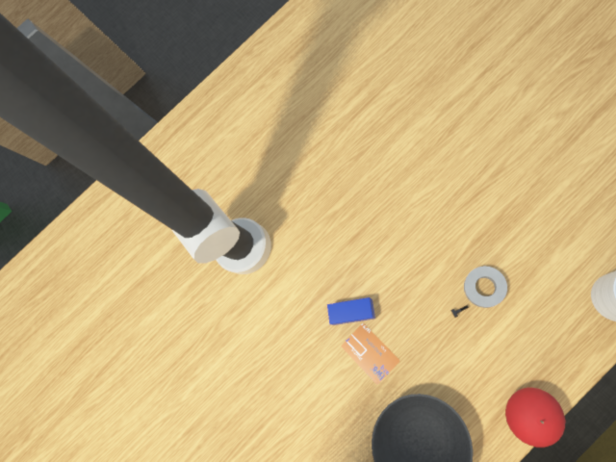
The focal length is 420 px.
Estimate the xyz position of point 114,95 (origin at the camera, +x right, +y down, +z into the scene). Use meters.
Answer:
(-0.699, -0.490, 1.589)

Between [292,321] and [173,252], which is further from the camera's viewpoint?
[173,252]

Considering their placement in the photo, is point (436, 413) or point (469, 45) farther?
point (469, 45)

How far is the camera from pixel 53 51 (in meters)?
1.353

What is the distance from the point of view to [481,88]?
29.17 inches

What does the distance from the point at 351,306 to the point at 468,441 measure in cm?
25.3

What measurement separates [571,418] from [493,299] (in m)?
0.954

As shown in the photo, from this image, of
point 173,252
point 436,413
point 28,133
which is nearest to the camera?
point 28,133

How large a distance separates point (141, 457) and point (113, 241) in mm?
402

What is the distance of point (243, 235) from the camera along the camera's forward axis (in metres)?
0.710

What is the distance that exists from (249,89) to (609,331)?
2.543ft

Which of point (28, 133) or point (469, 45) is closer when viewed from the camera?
point (28, 133)

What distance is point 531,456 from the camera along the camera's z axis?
125.9 centimetres

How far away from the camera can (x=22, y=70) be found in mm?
308

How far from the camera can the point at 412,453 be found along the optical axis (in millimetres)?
625

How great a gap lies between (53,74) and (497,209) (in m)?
0.622

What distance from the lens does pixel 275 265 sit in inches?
30.12

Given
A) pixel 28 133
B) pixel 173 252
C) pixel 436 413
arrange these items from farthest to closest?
pixel 173 252
pixel 436 413
pixel 28 133

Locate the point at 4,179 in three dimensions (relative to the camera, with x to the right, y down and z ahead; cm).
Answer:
(-143.9, -24.5, 213.5)

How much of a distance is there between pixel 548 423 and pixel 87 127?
628 millimetres

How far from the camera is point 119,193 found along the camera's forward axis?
463 mm

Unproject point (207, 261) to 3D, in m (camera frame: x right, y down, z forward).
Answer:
(-0.149, 0.045, 0.641)

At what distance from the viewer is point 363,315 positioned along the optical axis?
2.174ft
